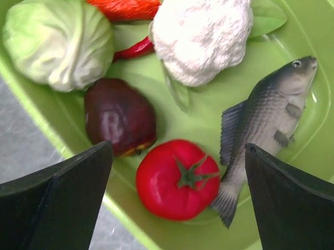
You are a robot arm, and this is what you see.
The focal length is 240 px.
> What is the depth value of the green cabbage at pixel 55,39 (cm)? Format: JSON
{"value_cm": 20.1}
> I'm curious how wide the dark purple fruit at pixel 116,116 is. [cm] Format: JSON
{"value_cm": 6.9}
